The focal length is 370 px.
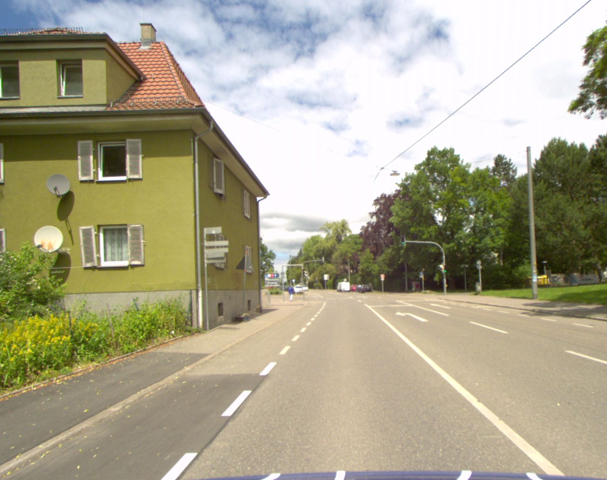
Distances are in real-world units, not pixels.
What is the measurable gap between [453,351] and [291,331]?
21.7 ft

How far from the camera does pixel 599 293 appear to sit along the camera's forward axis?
21359 millimetres

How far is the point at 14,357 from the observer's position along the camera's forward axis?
6.28 meters

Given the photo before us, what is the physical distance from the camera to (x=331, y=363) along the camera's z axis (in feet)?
24.4

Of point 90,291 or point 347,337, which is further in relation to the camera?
point 90,291

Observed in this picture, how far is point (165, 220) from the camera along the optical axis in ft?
41.0

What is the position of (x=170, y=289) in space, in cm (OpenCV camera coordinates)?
(-414, 161, 1220)

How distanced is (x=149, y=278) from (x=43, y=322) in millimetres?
3752

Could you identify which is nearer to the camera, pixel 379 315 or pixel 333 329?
pixel 333 329

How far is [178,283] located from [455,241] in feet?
149

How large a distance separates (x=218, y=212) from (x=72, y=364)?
833cm

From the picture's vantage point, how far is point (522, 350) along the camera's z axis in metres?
7.71

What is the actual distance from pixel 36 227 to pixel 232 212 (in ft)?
21.9

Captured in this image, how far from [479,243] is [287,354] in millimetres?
38963

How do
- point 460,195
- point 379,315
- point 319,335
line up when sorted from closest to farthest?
1. point 319,335
2. point 379,315
3. point 460,195

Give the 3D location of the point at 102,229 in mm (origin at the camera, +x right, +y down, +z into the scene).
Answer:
(-6300, -243, 12751)

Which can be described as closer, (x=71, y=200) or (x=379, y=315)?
(x=71, y=200)

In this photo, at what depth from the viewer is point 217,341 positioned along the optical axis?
441 inches

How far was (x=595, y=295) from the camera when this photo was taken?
20896mm

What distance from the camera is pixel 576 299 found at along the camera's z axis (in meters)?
19.8

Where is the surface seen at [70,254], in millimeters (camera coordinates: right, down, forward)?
(-7304, 530, 12681)

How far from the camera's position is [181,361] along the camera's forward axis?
27.6ft

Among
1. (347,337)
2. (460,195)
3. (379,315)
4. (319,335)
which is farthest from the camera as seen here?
(460,195)
